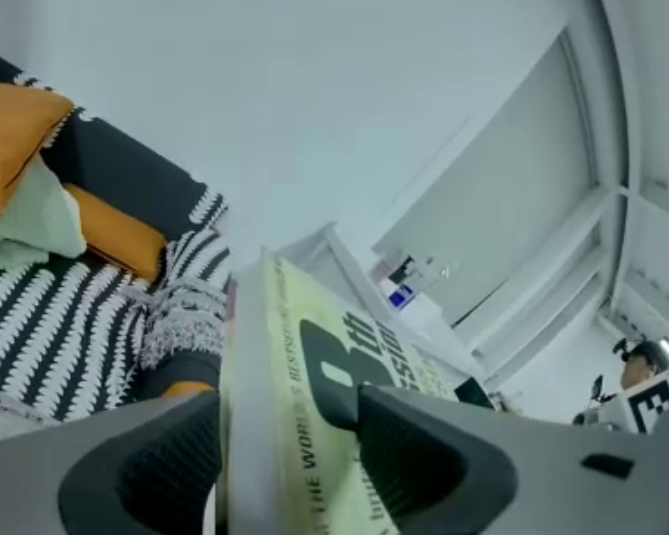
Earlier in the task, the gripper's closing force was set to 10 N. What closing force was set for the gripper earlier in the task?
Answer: The closing force was set to 10 N.
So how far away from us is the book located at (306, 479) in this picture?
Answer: The book located at (306, 479) sits about 0.075 metres away.
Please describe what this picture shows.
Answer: A gripper with dark fingertips holds a pale yellow-green book in a light-walled room, with orange and green cushions and a black-and-white patterned throw on the left and part of a person at the far right.
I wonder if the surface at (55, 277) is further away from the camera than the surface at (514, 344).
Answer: No.
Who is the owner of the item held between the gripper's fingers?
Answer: The owner cannot be determined from the photo.
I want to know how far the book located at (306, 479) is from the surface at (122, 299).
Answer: That's roughly 0.709 metres.
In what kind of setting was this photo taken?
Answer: The photo was taken indoors, in a room with pale walls and cushioned seating.
